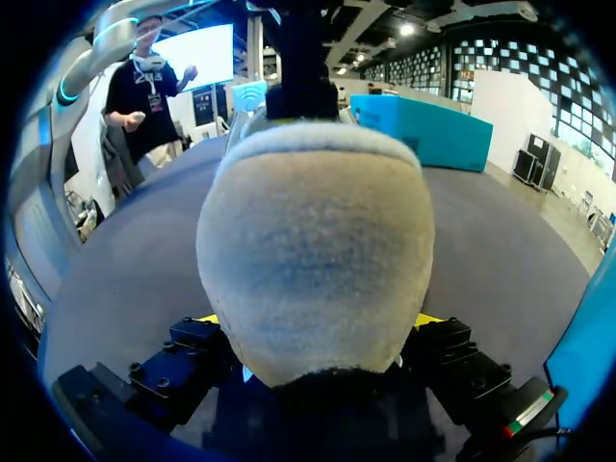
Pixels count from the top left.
Give me the depth of the surface at (x=443, y=129). Tell me briefly. Answer: Depth: 32.5 centimetres.
Give me the depth of the surface at (x=439, y=191). Tell me briefly. Answer: Depth: 28.5 centimetres.
Give me the depth of the surface at (x=370, y=99). Tell me briefly. Answer: Depth: 41.0 centimetres.
Give me the depth of the surface at (x=209, y=263). Tell me briefly. Answer: Depth: 5.2 centimetres.
Give me the depth of the surface at (x=241, y=169). Tell me briefly. Answer: Depth: 4.7 centimetres.
Give me the depth of the surface at (x=341, y=72). Tell me briefly. Answer: Depth: 448.8 centimetres.
Tell me how far into the scene the surface at (x=470, y=301) sits, measured from the camera. Answer in a sentence. Answer: It's roughly 12.8 centimetres from the lens.
dist the surface at (x=443, y=129) to the surface at (x=470, y=301)? Tell me briefly. Answer: Approximately 36.5 centimetres.
